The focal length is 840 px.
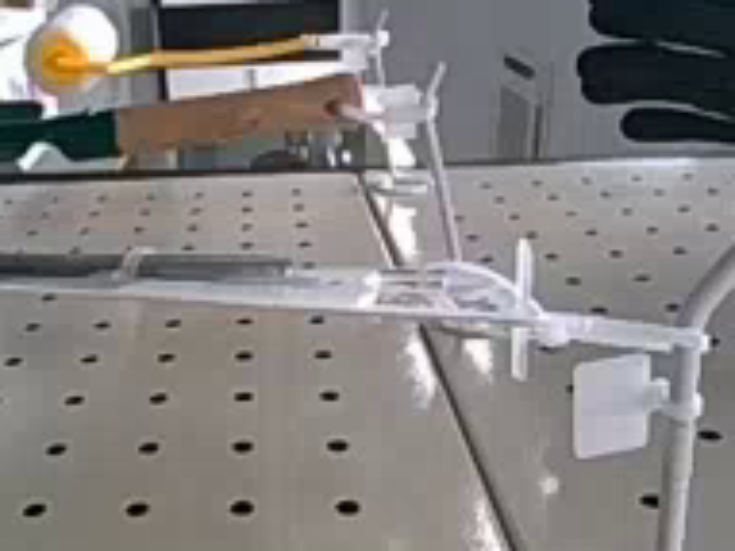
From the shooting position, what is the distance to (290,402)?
28.2 centimetres

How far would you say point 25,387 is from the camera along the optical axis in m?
0.282

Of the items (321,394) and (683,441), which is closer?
(683,441)

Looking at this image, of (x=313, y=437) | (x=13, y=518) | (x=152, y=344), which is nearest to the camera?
(x=13, y=518)

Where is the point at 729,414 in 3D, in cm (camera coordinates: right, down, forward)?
(11.1, 4.3, 28.7)

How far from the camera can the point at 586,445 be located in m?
0.158

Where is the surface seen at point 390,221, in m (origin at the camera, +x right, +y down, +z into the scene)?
(0.010, -0.029, 0.452)

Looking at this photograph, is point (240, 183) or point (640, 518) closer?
point (640, 518)

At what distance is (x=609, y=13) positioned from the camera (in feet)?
1.006

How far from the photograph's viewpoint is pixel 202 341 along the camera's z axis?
0.320m

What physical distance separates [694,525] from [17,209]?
1.263 feet

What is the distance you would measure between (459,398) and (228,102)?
0.429 feet

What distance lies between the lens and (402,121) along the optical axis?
0.987 feet

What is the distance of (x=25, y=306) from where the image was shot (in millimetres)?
342

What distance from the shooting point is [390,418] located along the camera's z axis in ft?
0.908

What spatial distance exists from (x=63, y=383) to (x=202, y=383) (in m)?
0.050

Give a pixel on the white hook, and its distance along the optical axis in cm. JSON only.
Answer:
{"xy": [671, 533], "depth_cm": 16.5}

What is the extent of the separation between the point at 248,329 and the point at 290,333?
0.69 inches

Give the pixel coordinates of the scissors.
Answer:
(75, 263)
